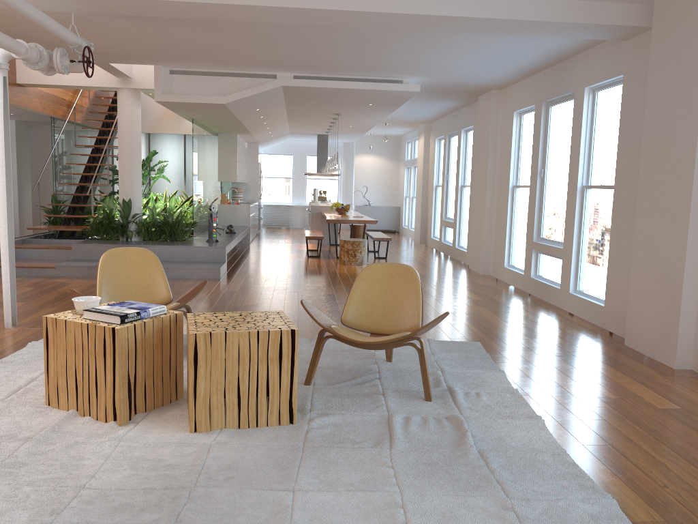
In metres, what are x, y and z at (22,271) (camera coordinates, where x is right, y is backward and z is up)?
(-4.18, -7.73, -0.12)

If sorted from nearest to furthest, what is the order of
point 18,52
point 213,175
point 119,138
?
point 18,52, point 119,138, point 213,175

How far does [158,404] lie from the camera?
3355mm

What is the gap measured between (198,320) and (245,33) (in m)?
3.64

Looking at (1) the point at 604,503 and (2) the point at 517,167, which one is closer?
(1) the point at 604,503

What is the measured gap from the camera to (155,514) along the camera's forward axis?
230 cm

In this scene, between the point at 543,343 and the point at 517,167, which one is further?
the point at 517,167

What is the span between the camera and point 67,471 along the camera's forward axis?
2.61 m

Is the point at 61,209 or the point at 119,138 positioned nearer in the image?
the point at 119,138

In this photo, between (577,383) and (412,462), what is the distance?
69.3 inches

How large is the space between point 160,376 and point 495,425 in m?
1.85

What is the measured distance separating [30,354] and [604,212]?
16.9 ft

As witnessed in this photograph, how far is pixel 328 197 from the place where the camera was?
59.1ft

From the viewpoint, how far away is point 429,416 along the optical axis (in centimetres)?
334

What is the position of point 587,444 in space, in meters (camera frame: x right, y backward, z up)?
(1.21, -3.06, -0.92)

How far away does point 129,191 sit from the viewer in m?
8.90

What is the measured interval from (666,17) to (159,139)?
35.1ft

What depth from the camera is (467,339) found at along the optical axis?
16.9 ft

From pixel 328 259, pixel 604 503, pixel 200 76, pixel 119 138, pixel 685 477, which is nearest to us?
pixel 604 503

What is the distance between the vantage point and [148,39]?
6.26 metres

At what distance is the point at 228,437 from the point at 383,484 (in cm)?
86

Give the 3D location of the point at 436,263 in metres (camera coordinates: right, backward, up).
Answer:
(1.49, -10.30, -0.03)

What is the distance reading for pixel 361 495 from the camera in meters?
2.45
